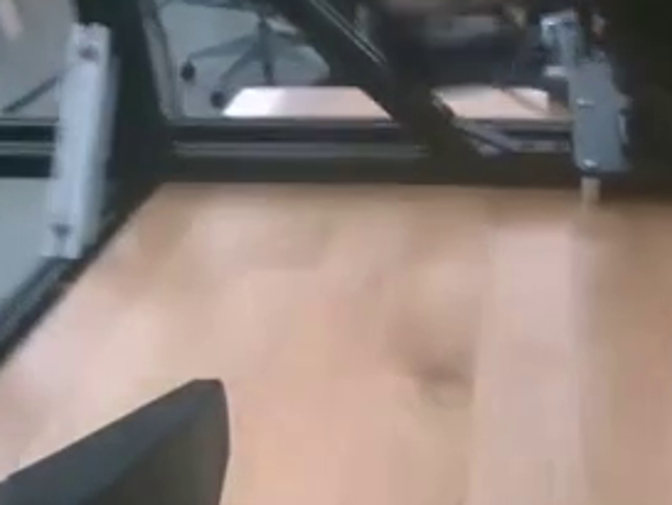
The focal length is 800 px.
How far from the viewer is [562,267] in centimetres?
44.9

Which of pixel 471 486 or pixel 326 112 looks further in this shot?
pixel 326 112

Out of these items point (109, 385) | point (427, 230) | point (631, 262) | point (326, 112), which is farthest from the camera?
point (326, 112)

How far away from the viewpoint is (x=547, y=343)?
15.29 inches

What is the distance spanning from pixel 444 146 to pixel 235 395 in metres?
0.253

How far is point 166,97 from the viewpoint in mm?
584

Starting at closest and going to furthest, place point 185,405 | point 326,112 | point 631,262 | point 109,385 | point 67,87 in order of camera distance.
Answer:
point 185,405, point 109,385, point 631,262, point 67,87, point 326,112

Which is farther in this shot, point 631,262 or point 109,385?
point 631,262

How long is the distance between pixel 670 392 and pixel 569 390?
46 millimetres

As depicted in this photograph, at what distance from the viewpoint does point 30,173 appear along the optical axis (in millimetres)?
622

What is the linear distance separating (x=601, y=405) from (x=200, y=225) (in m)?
0.293

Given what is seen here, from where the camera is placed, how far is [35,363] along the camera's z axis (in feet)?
1.370

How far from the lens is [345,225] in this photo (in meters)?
0.518

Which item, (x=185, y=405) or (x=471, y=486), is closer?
(x=185, y=405)

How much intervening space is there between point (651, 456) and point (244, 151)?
0.371 meters

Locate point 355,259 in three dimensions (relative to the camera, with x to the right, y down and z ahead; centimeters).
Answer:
(1.3, 0.5, 47.9)

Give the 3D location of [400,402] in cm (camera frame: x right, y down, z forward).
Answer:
(3.0, 6.9, 36.3)

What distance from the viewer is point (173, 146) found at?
0.599 meters

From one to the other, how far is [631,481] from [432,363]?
11.4cm

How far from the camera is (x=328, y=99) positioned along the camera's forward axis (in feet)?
2.313

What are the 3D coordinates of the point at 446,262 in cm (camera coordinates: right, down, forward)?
(6.6, 0.6, 46.6)

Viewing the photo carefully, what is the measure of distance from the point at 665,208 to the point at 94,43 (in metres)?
0.385

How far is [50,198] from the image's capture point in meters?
0.531
